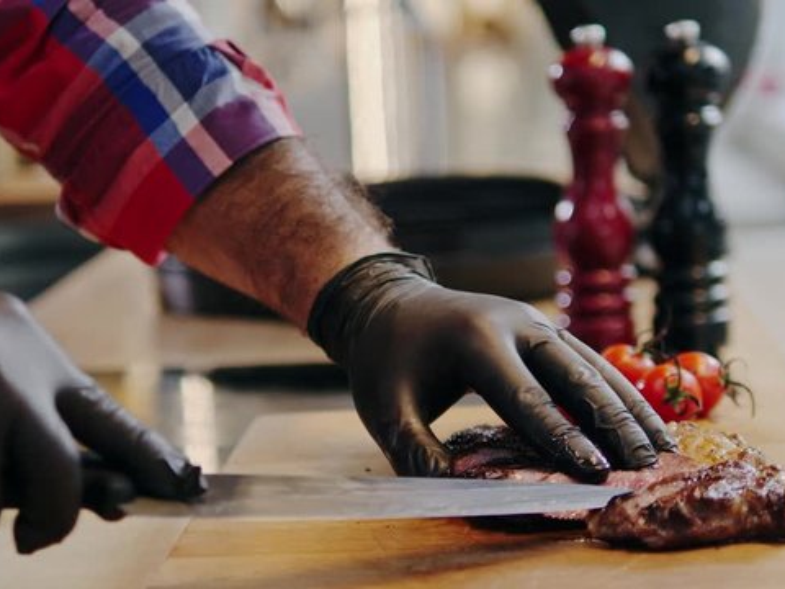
**So how far away from us is the black pepper grinder at <687, 193> in this picture (inches)? Round it.**
53 in, roughly.

**So how far away from us is the black latex glove at <483, 359> in this picture (inches)? Round it.**
40 in, roughly.

**So how far away from us is the grilled steak at <659, 490> in this picture (inches)? Round it.**
38 in, roughly.

**So how far away from us is the chef's knife at <370, 499> in this picture (inches)? Round it.**
37 in, roughly.

